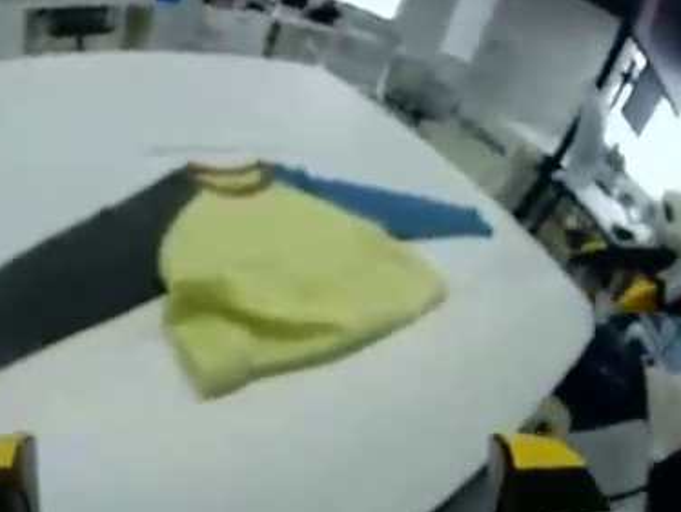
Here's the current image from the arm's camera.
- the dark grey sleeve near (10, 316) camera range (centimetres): 25
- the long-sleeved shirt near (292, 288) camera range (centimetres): 41
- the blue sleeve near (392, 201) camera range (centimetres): 66
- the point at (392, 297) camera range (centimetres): 47
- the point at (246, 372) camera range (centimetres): 31
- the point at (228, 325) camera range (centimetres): 34
